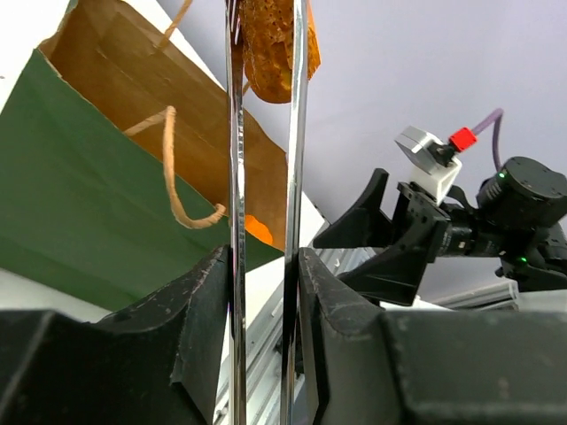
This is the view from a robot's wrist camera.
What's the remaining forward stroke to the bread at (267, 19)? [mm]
55 millimetres or so.
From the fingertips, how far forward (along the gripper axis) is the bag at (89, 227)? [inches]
It's 3.6 inches.
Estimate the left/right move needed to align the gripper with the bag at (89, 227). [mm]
Roughly 151 millimetres to the left for the bag at (89, 227).
